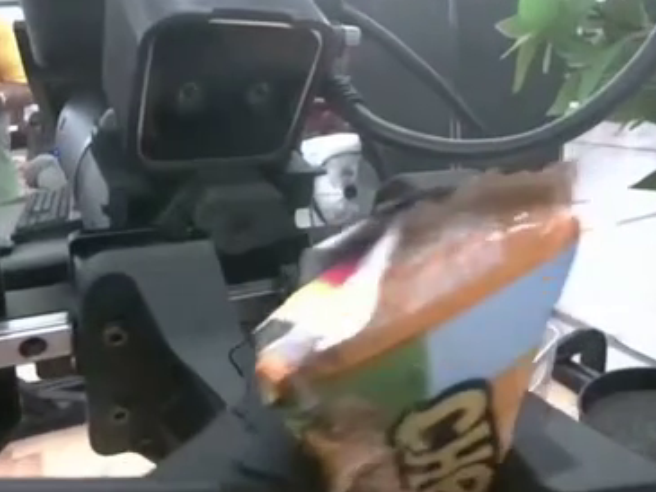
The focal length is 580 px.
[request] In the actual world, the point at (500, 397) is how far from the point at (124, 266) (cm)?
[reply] ~8.8 centimeters.
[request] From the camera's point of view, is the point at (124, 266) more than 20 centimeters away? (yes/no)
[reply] No.
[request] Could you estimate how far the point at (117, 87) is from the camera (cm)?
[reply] ~14.9 centimeters.
